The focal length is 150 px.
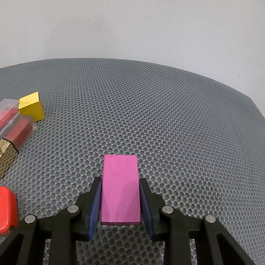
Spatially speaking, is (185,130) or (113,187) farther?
(185,130)

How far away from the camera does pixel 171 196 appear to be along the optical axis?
0.132m

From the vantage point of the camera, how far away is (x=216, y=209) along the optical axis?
123 millimetres

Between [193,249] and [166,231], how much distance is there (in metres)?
0.075

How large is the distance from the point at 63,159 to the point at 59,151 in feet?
0.038

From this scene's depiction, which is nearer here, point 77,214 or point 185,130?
point 77,214

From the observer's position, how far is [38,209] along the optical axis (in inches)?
4.15

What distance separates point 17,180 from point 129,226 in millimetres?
131

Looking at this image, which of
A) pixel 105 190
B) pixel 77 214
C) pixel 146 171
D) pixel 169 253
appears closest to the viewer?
pixel 169 253

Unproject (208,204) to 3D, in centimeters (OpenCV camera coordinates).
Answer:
(8.3, 7.6, 12.6)

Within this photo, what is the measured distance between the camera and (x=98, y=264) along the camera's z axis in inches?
3.21

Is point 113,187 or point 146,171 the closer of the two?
point 113,187

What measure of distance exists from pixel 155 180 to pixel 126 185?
4.5 centimetres

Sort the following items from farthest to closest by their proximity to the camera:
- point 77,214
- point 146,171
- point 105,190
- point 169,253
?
point 146,171
point 105,190
point 77,214
point 169,253

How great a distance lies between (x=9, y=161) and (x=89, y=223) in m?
0.147

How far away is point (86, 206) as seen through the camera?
7.4cm

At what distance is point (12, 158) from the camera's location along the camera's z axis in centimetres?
13.4

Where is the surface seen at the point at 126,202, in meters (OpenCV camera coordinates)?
(-0.004, 0.051, 0.098)

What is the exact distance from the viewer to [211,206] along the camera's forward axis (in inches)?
4.93

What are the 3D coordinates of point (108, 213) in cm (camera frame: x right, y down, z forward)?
(-1.7, 5.8, 9.1)

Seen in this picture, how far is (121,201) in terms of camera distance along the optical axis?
0.098 metres

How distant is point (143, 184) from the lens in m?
0.104

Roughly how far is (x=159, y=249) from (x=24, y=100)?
0.250 meters
